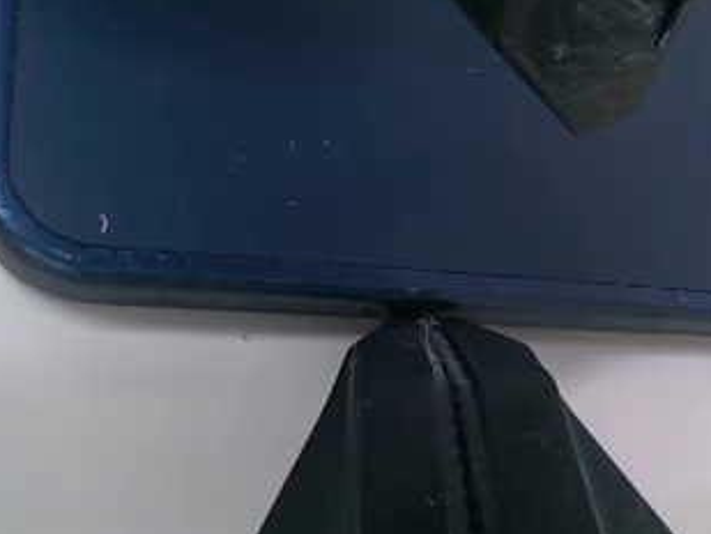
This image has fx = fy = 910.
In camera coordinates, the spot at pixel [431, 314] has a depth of 4.0 inches.
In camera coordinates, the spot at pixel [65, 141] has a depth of 3.7 inches.
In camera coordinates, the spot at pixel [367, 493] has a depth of 2.5 inches.
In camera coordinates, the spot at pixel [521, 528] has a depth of 2.4 inches.
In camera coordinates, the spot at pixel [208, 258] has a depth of 3.7 inches.
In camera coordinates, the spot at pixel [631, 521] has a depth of 2.6 inches.
